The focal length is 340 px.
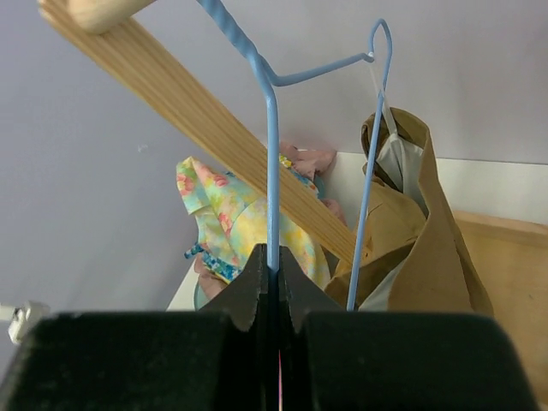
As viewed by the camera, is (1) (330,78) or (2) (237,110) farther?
(2) (237,110)

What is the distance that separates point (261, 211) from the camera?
577 mm

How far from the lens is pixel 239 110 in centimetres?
85.6

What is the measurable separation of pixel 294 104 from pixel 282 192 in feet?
1.150

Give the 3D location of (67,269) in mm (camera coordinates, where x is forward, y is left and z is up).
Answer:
(737, 467, -133)

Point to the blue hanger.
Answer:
(272,171)

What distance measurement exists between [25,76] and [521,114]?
0.850 metres

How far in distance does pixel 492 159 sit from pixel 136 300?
862 millimetres

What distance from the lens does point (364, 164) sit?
0.750m

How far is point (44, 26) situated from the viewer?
0.638m

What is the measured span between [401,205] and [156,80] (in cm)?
23.2

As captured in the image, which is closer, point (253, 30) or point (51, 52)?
point (253, 30)

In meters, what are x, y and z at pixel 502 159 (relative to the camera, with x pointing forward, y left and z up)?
(0.575, -0.390, 0.086)

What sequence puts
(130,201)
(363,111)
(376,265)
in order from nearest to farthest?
(376,265)
(363,111)
(130,201)

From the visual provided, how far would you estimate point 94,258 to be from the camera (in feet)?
2.546

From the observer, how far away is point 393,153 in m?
0.298

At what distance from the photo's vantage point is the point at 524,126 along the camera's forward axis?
49.0cm

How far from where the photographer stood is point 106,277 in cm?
80.3
